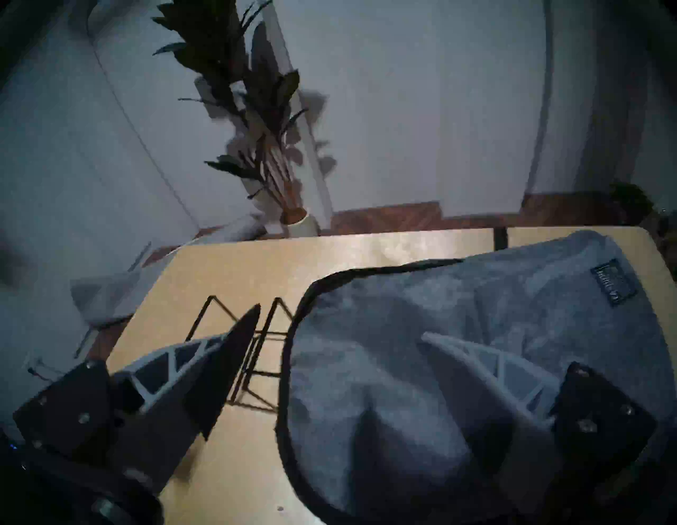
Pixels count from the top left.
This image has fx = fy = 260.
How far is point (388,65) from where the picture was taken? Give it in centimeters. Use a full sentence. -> Seen from the camera, point (388,65) lies at a depth of 124.7 cm.
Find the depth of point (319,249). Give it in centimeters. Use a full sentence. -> The range from the camera to point (319,249) is 58.5 cm.
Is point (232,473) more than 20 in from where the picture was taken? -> no
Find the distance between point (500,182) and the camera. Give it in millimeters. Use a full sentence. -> The estimated depth of point (500,182) from the camera is 1446 mm.
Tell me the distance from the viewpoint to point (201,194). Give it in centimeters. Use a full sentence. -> Point (201,194) appears at a camera distance of 202.3 cm.
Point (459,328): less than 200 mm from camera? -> no
